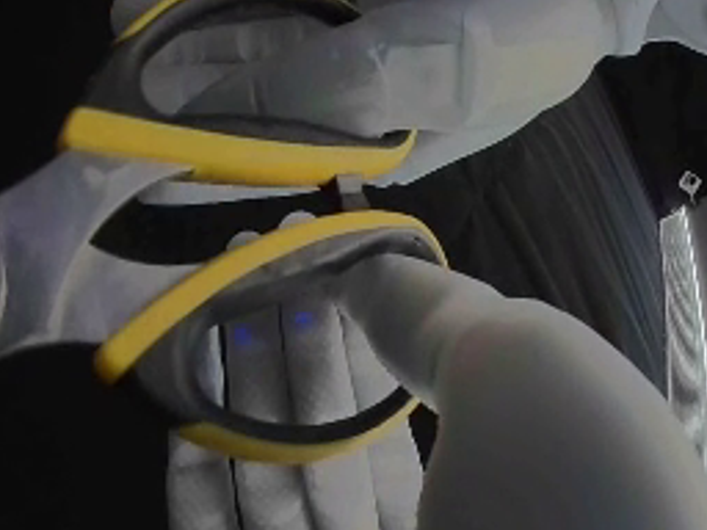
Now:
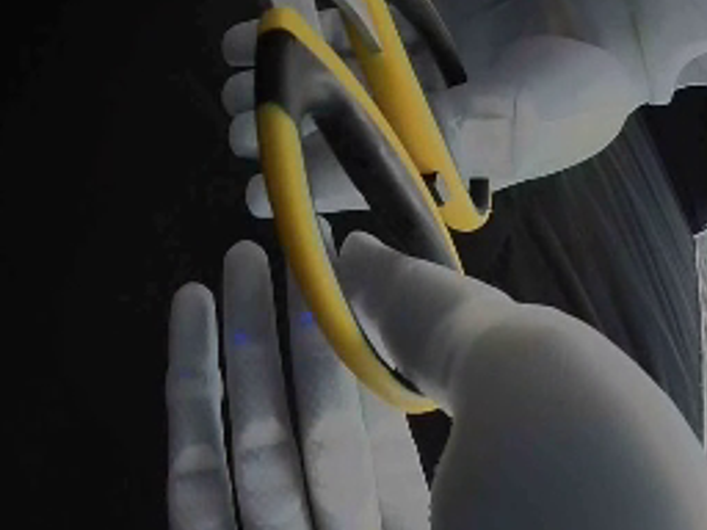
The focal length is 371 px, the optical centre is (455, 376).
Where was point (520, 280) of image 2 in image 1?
[482, 258]
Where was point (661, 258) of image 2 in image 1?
[626, 240]
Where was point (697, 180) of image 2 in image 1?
[663, 164]
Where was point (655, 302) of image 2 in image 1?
[620, 284]
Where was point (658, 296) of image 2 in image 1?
[622, 278]
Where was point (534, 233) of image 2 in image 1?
[497, 211]
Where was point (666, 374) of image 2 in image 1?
[630, 355]
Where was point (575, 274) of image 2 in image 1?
[538, 254]
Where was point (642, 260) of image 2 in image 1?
[606, 242]
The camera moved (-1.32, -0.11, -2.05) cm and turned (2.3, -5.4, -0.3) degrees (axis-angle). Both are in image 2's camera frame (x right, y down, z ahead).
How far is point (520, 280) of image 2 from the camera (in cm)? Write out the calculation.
Same point in image 1: (482, 258)
Lens distortion: too large to triangulate
Estimated depth ≈ 73.8 cm
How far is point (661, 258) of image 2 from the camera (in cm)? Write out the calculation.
Same point in image 1: (626, 240)
Lens distortion: too large to triangulate
Estimated depth ≈ 153.5 cm
